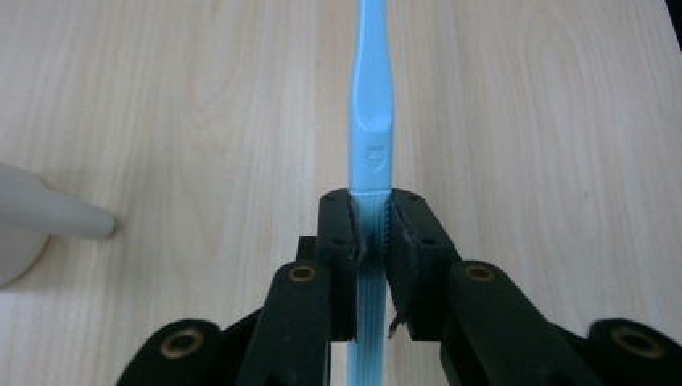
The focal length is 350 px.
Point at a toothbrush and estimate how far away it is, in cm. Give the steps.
Location: (370, 168)
Endpoints: (350, 192), (389, 193)
Span in the image = sqrt((389 - 350)^2 + (193 - 192)^2) = 39 px
Physical span ≈ 1.1 cm
Depth = focal length * physical span / span in the image = 350 * 1.1 / 39 = 9.9 cm
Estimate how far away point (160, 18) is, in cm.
22.8
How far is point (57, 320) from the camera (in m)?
0.18
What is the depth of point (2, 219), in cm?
13.5
